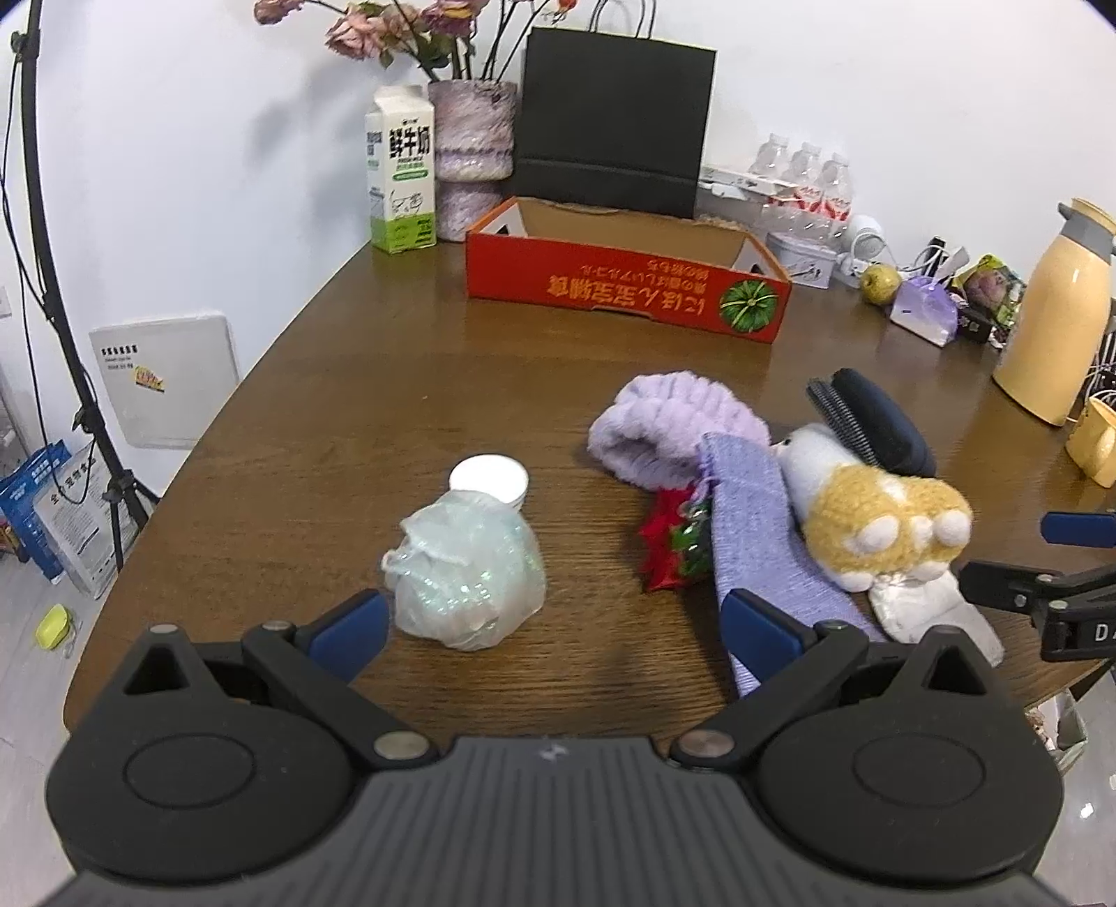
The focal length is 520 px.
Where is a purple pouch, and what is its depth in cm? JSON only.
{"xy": [761, 531], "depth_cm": 23.5}
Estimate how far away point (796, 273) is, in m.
0.69
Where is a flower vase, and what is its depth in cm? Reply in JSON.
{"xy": [475, 151], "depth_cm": 58.9}
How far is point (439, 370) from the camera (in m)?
0.39
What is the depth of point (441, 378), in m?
0.38
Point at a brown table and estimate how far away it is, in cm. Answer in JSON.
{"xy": [391, 391], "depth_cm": 36.4}
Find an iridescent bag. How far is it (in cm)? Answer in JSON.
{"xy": [464, 576], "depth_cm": 17.9}
